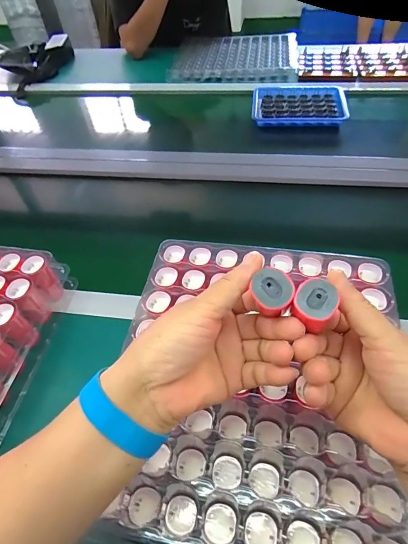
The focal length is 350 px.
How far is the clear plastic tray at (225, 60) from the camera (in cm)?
105.8
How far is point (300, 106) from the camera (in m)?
0.837
